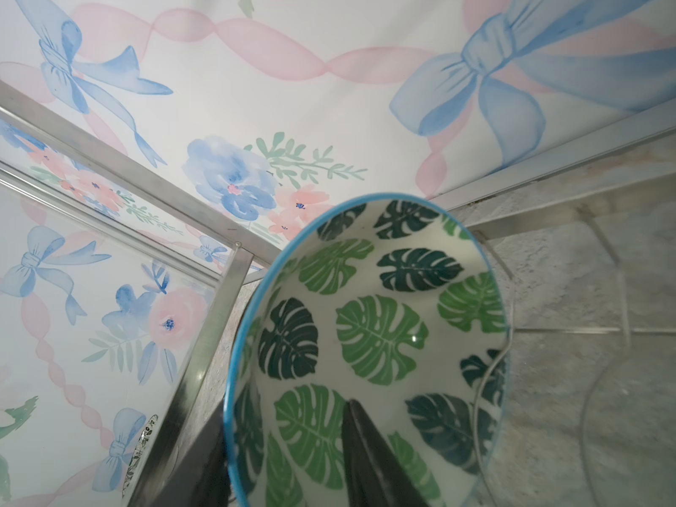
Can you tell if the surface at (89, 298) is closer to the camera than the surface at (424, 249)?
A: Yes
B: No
B: No
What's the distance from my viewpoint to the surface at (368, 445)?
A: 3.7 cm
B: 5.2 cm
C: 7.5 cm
C: 7.5 cm
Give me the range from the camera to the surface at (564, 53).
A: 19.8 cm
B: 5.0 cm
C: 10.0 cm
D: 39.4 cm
A: 19.8 cm
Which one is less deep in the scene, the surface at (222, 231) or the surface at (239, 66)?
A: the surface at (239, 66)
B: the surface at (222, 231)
B: the surface at (222, 231)
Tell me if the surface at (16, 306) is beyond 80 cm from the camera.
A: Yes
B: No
B: No
